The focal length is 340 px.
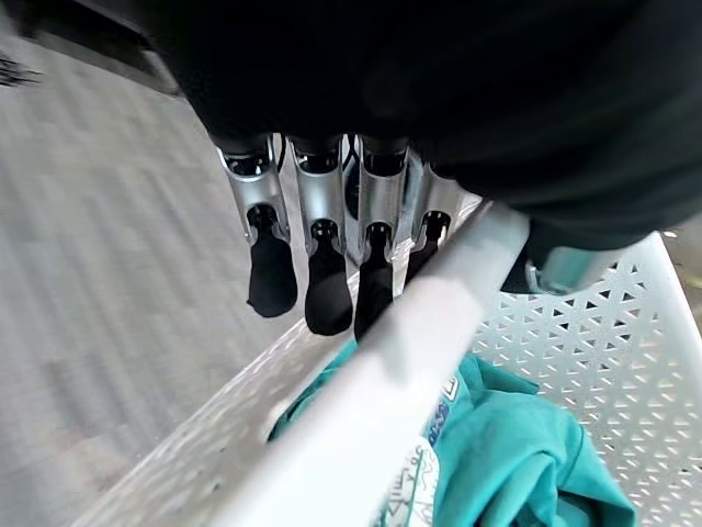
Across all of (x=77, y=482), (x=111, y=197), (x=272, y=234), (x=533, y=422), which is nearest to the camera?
(x=272, y=234)

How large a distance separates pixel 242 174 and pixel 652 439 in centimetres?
27.0

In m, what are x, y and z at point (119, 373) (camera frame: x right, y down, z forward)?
(-0.503, 0.190, 0.714)

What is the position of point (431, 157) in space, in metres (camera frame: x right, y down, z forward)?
(0.015, -0.026, 0.071)

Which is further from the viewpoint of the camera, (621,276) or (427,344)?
(621,276)

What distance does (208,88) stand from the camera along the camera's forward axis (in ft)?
0.216

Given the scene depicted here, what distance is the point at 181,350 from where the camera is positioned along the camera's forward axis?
0.829m

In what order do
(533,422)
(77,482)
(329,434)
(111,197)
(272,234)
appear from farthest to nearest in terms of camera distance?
(111,197) > (77,482) > (533,422) > (272,234) > (329,434)

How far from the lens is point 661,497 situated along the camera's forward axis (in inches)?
8.62

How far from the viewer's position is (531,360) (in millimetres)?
229

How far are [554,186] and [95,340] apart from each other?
89.4cm

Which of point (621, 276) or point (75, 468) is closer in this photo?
point (621, 276)

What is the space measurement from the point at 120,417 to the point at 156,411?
0.065 meters

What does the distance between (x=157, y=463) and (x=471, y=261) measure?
16.6 centimetres

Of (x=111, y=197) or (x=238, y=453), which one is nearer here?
(x=238, y=453)

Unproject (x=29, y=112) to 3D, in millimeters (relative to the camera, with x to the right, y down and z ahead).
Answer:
(-880, -453, 895)

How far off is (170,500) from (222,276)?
984mm

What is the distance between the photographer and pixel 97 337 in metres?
0.725

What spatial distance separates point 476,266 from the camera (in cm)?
7.8

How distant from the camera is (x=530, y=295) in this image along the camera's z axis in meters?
0.212

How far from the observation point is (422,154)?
71 mm

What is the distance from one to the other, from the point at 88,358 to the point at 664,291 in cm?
88.6

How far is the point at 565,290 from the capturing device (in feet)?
0.304
